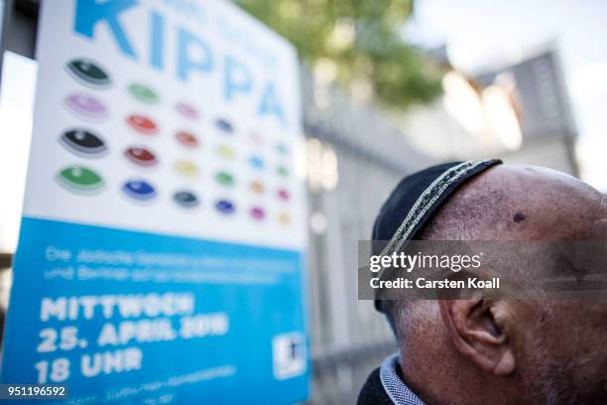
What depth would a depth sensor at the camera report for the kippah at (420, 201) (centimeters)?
33.6 centimetres

